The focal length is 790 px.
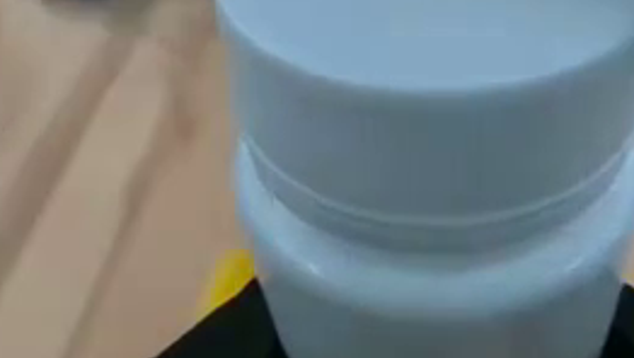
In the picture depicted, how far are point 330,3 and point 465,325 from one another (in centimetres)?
2.8

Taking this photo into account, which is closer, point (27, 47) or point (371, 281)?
point (371, 281)

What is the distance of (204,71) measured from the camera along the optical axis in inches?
17.59

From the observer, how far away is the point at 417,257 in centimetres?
6.2

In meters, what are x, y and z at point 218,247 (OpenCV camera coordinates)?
(-0.044, 0.031, 0.359)

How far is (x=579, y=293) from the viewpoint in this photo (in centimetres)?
6.6

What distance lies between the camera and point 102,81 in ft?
1.466

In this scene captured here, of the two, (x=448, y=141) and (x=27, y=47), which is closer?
(x=448, y=141)

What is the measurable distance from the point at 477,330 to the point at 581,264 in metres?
0.010

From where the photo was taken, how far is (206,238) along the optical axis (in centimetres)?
36.3

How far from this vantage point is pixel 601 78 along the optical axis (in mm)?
54

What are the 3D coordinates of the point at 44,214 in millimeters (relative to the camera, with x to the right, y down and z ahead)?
(-129, 17, 380)

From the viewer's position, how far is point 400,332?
6.6cm

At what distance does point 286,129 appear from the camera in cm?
5.9

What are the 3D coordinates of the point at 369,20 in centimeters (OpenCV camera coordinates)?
(0.4, -1.1, 5.7)

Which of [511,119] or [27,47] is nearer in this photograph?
[511,119]

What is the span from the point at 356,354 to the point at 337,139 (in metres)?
0.024

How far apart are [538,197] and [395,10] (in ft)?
0.058

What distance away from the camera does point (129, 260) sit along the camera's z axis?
35.8 cm

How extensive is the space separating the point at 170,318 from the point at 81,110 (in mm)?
150
